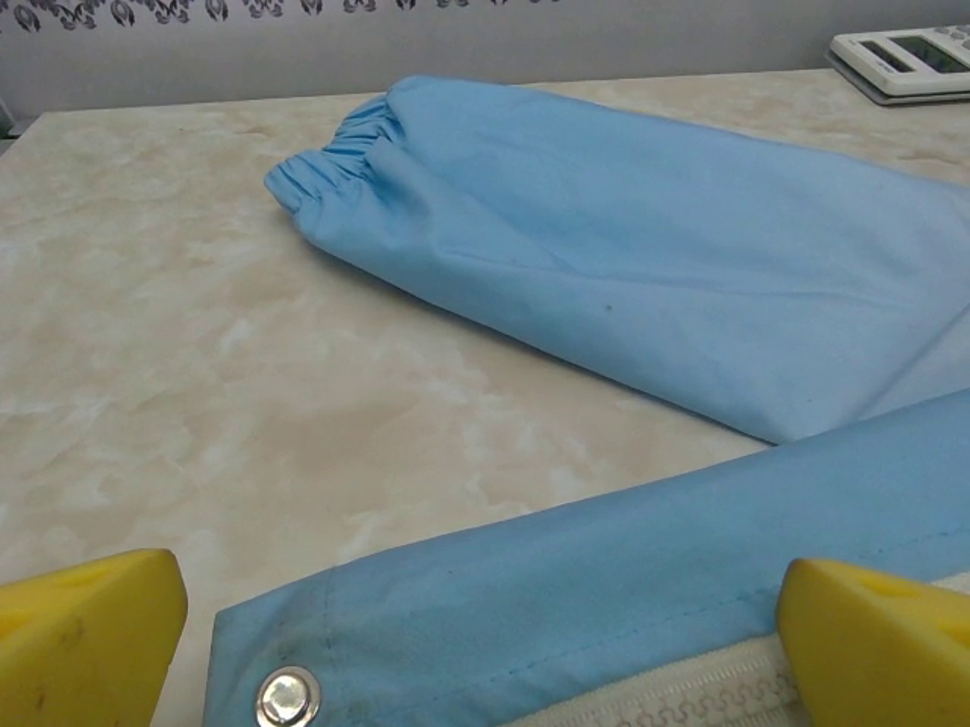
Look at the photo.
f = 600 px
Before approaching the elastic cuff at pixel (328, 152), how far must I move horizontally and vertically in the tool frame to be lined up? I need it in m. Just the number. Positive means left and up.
(+0.074, +0.040)
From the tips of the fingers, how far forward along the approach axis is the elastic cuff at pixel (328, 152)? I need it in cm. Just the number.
23.5
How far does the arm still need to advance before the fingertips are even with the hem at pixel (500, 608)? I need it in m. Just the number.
0.005
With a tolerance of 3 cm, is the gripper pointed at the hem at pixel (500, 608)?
Yep
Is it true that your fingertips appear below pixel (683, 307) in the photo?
Yep
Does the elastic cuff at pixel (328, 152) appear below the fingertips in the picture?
Nope
